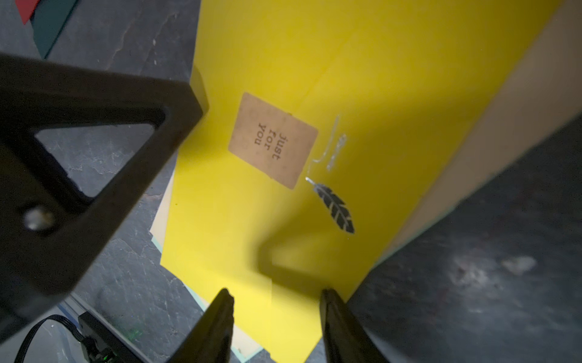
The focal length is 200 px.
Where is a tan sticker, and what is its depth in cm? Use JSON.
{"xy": [272, 139], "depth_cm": 8.7}
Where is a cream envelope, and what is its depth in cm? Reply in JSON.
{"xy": [510, 119], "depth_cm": 5.7}
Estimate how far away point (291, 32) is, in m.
0.075
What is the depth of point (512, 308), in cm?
6.5
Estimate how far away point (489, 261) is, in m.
0.066
